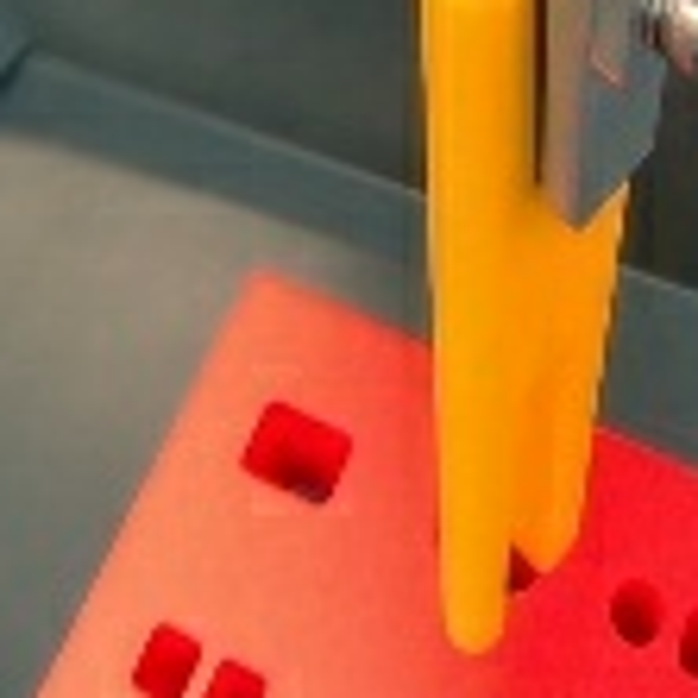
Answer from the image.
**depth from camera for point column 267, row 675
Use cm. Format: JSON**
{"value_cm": 33.3}

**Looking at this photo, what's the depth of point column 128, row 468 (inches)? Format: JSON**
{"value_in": 16.9}

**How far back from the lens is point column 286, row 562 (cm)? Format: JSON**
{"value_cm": 34.9}

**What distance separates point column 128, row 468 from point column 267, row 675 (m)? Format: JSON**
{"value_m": 0.123}

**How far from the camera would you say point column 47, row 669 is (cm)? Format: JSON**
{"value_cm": 39.6}

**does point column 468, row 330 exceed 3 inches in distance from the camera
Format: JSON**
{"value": true}

